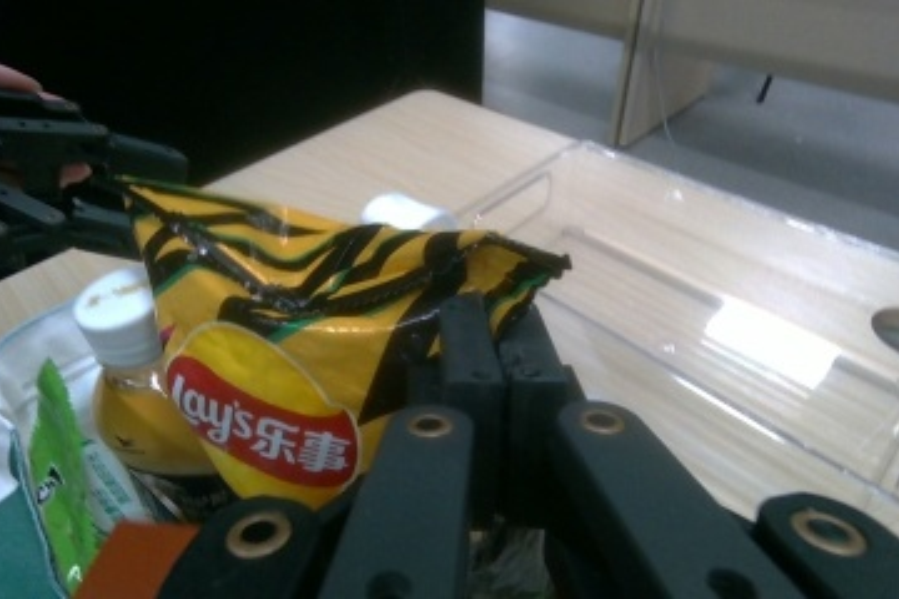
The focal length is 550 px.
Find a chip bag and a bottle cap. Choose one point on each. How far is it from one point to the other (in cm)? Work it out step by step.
Chip bag: pixel (293, 373), depth: about 11.6 cm
Bottle cap: pixel (113, 305), depth: about 16.3 cm
Difference in the image plane: about 6.8 cm
Depth difference = 16.3 - 11.6 = 4.7 cm
Straight-line distance = sqrt(difference in the image plane^2 + depth difference^2) = sqrt(6.8^2 + 4.7^2) = 8.3 cm
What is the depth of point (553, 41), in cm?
240.9
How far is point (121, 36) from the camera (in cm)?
108.4
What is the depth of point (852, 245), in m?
0.415
